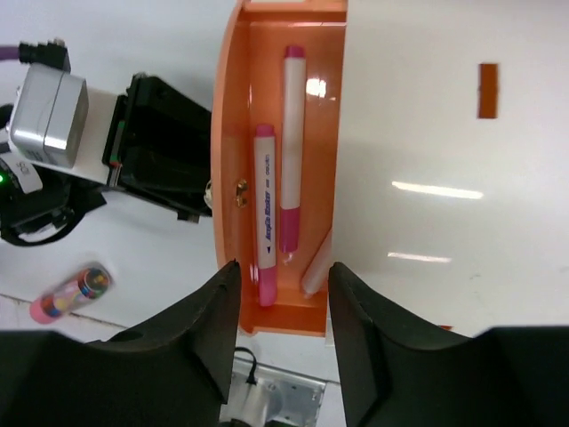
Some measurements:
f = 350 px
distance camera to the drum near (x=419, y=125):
14 centimetres
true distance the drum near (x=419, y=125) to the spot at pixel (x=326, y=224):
9 centimetres
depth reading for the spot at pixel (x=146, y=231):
46 centimetres
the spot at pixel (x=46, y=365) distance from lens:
3 centimetres
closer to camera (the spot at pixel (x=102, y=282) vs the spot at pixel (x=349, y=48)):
The spot at pixel (x=349, y=48)
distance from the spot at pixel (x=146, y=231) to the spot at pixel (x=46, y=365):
46 centimetres
